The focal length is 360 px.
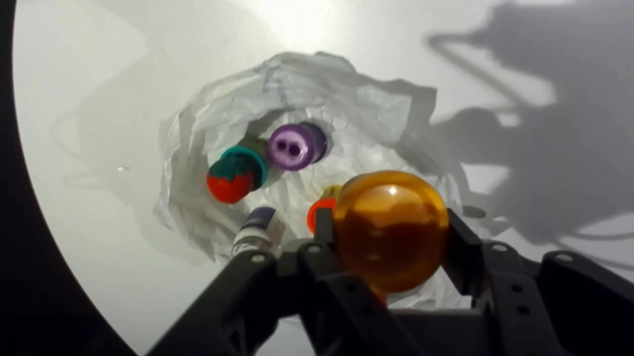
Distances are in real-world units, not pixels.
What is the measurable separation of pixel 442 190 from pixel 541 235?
15.2cm

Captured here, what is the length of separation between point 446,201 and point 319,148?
131 millimetres

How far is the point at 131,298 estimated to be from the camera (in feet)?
1.881

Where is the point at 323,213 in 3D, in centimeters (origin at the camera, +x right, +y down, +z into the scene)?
(0.2, 1.4, 15.6)

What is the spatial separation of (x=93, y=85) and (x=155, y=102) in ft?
0.256

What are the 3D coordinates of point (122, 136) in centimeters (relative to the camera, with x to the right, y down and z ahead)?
(-24.0, -5.4, 44.6)

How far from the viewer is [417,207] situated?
150mm

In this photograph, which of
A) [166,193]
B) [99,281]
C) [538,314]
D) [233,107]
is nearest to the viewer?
[538,314]

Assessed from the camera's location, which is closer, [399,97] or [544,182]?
[399,97]

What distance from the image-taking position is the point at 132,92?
1.370 ft

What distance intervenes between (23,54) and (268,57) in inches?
11.88

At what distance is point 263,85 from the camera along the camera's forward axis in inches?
11.81

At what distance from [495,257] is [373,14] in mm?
283

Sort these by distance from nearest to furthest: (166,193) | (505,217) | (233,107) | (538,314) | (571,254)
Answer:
(538,314) < (571,254) < (233,107) < (166,193) < (505,217)

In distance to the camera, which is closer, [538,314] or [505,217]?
[538,314]

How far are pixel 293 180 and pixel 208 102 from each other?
0.421ft

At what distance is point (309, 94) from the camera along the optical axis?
29.0 centimetres

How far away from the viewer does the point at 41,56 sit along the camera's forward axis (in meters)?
0.423

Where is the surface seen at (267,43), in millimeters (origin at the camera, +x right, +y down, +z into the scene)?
(-51, -138, 366)

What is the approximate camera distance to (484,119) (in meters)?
0.356

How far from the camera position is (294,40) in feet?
1.183

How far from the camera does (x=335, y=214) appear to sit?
15.2cm
